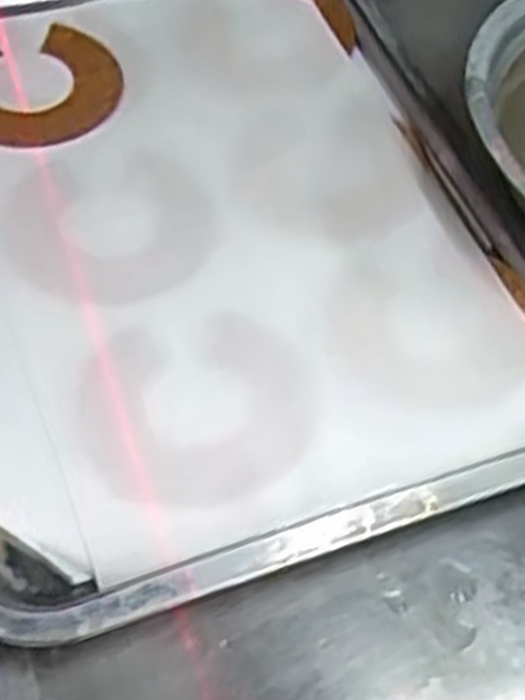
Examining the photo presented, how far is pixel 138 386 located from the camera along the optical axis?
40.7 cm

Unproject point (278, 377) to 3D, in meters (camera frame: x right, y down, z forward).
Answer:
(0.006, 0.010, 0.406)

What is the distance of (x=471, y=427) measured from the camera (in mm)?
390

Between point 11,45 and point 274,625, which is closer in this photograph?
point 274,625

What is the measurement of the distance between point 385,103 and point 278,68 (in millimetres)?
54

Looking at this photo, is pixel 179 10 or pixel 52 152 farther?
pixel 179 10

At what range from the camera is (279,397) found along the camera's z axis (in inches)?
15.75

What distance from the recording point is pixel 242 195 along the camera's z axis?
18.27 inches

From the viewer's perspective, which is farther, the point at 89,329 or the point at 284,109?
the point at 284,109

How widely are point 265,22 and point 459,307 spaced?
194 mm

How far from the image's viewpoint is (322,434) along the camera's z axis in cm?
38.9

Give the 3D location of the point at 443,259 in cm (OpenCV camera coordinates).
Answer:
(7.7, -3.9, 45.3)

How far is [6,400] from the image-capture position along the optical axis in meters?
0.405

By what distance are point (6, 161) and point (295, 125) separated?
12.9 cm

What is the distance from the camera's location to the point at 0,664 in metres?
0.341

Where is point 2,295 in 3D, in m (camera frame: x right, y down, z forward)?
(-0.103, -0.022, 0.439)

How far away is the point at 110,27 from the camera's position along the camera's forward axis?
1.758 feet

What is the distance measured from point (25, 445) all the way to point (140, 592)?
7.9 centimetres

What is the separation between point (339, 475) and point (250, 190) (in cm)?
14.9

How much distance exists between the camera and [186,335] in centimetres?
41.7

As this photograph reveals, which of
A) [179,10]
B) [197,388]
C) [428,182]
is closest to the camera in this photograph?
[197,388]

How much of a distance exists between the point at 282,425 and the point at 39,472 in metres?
0.086

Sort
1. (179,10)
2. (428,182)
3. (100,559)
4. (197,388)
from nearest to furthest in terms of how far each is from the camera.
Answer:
(100,559) < (197,388) < (428,182) < (179,10)
